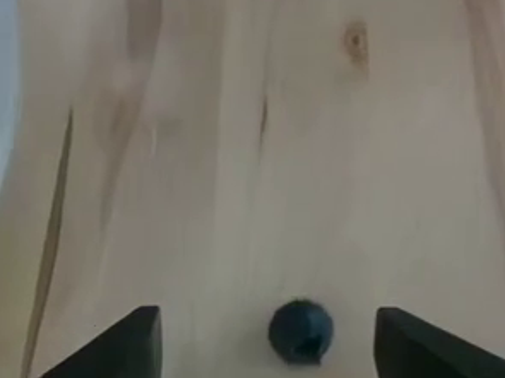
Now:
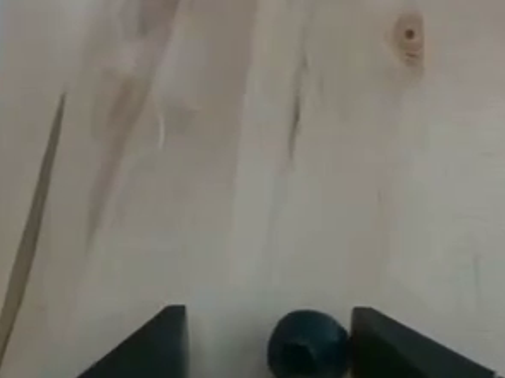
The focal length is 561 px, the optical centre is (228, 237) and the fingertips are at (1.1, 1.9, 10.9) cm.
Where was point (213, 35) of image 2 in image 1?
[190, 52]
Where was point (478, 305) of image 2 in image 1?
[421, 262]
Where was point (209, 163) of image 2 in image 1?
[194, 165]
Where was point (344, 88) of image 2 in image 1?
[304, 89]
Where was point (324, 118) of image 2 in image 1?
[287, 115]
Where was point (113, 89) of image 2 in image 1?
[112, 105]
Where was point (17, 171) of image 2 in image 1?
[39, 177]
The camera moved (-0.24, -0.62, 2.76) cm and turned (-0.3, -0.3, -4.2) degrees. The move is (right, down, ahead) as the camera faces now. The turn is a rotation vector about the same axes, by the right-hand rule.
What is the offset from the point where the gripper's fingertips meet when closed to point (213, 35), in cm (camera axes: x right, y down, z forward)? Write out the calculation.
In image 1: (190, 52)
Lens distortion: small
Corrected for the turn = (190, 52) rotated by (0.3, 0.3, 4.2) degrees = (207, 47)
Disparity in y = 47 − 35 = 12 px
Pixels from centre = 47 − 237 = -190 px
Depth = (focal length × move down − pixels from centre × move ahead) / disparity = (561 × (-0.62) − (-190) × 2.76) / 12 = (-347.82 − (-524.4)) / 12 = 176.58 / 12 = 14.7 cm
Right of the camera = (x − centre x) × depth / focal length = (213 − 228) × 14.7 / 561 = -0.4 cm
Down from the camera = (y − centre y) × depth / focal length = (35 − 237) × 14.7 / 561 = -5.3 cm
From the fingertips = (right, down, depth) − fingertips = (-0.4, -5.3, 14.7) − (1.1, 1.9, 10.9) = (-1.5, -7.2, 3.8) cm
Would closing now pinch that exact spot? no
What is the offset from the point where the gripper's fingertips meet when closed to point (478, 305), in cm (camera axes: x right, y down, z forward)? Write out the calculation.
In image 1: (421, 262)
Lens distortion: small
Corrected for the turn = (421, 262) rotated by (0.3, 0.3, 4.2) degrees = (422, 273)
Disparity in x = 422 − 478 = -56 px
Pixels from centre = 422 − 228 = 194 px
Depth = (focal length × move right − pixels from centre × move ahead) / disparity = (561 × (-0.24) − 194 × 2.76) / (-56) = (-134.64 − 535.44) / (-56) = -670.08 / (-56) = 12.0 cm
Right of the camera = (x − centre x) × depth / focal length = (478 − 228) × 12.0 / 561 = 5.3 cm
Down from the camera = (y − centre y) × depth / focal length = (305 − 237) × 12.0 / 561 = 1.5 cm
From the fingertips = (right, down, depth) − fingertips = (5.3, 1.5, 12.0) − (1.1, 1.9, 10.9) = (4.2, -0.4, 1.1) cm
Would closing now pinch that exact spot? maybe
